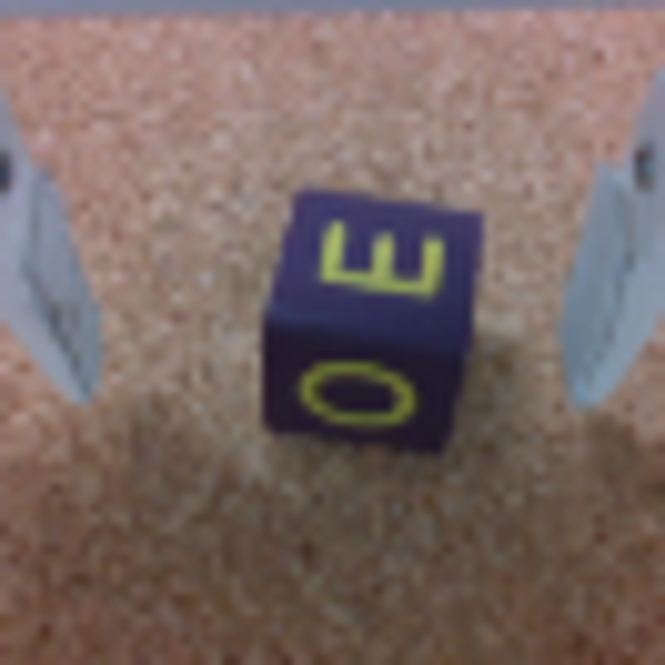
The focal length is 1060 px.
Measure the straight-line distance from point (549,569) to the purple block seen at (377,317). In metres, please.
0.056 m

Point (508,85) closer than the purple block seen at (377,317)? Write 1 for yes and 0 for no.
0

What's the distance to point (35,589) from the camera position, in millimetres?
183 mm

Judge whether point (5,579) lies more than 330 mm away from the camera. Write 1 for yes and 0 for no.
0

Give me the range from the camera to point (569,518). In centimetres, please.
19.4 cm

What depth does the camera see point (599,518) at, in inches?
7.7 in

